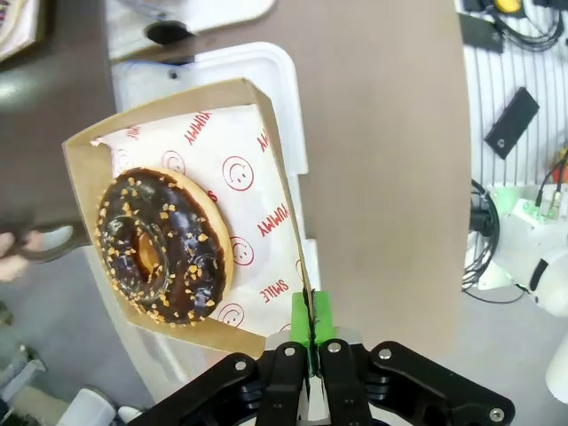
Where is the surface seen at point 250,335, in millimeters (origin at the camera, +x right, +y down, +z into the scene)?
(-19, 71, 184)

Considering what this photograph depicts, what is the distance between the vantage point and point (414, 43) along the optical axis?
369 millimetres

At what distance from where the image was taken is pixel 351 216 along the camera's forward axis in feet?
1.540

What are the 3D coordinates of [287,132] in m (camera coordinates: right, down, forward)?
(0.008, -0.114, 0.426)

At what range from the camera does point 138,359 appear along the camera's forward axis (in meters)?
1.943

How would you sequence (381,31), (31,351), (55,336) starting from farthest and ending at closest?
(31,351) > (55,336) > (381,31)

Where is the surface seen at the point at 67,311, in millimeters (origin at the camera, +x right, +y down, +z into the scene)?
(-1562, 693, 1904)

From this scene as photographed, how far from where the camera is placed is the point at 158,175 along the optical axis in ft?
0.471

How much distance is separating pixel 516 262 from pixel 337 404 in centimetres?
60.1

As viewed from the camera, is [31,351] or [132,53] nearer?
[132,53]

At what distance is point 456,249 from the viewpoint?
0.466 metres

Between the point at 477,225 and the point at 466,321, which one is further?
the point at 466,321

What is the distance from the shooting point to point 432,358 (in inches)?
21.59

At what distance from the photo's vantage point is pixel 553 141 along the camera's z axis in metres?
0.502

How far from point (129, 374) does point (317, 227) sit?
2282 mm

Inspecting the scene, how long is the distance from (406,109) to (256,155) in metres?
0.344

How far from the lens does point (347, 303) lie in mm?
524

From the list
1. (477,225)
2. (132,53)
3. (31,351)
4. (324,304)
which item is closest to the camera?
(324,304)

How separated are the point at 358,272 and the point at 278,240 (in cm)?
37.5

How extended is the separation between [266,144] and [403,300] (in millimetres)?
463

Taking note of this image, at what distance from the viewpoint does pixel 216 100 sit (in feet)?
0.435

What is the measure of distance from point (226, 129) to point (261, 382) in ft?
0.348

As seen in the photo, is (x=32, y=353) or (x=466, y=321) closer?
(x=466, y=321)
